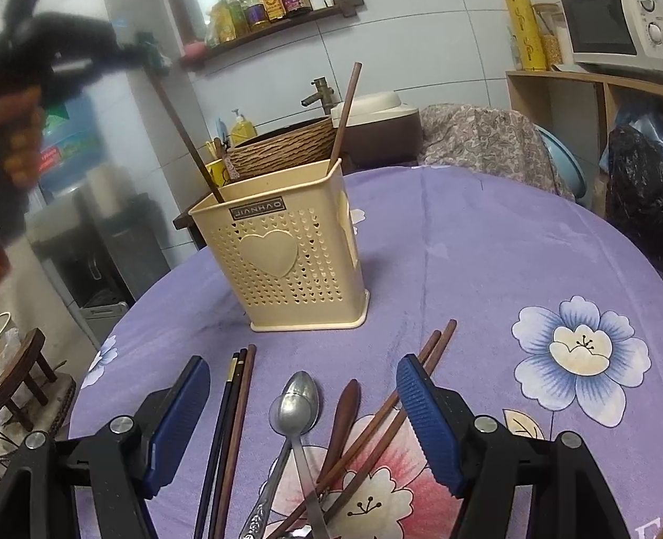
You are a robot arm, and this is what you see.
The estimated depth of the point at (x=302, y=69) from the camera is 109.5cm.
From the camera's viewpoint, the closer of the point at (x=78, y=176) and the point at (x=513, y=104) is the point at (x=78, y=176).
Measured from the camera, the point at (x=416, y=491) is 16.9cm away.
The distance between the lens and the point at (x=108, y=313) is 95.5cm.
Comparing the point at (x=193, y=16) with the point at (x=231, y=228), the nearer to the camera is the point at (x=231, y=228).
